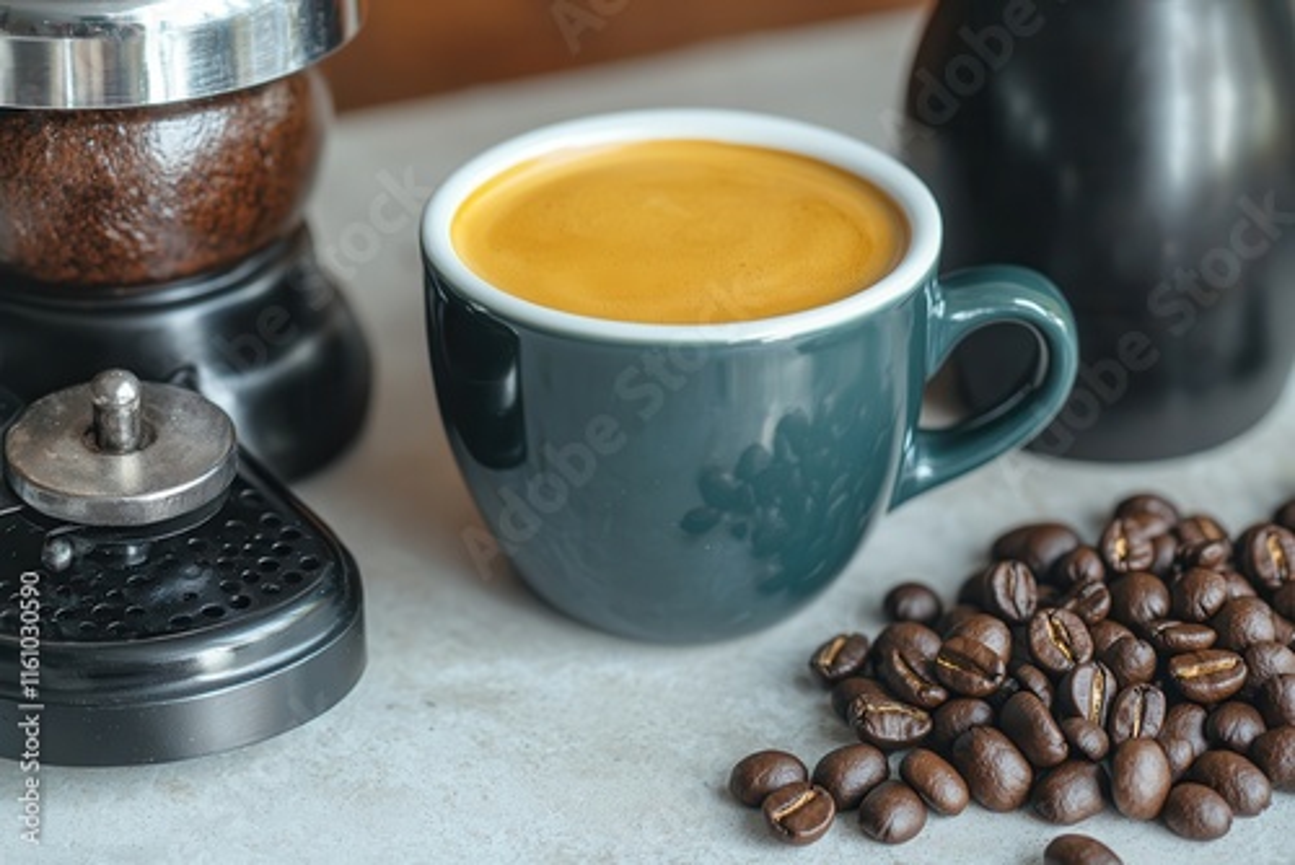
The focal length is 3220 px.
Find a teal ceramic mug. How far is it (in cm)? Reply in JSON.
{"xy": [713, 410], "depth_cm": 50.0}
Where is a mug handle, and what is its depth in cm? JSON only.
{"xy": [1016, 410], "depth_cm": 54.6}
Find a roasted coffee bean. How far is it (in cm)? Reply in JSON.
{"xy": [1037, 545], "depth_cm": 55.6}
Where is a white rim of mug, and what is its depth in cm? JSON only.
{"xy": [690, 130], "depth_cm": 56.3}
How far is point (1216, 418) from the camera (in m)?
0.590
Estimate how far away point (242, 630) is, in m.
0.495
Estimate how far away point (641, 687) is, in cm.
53.3
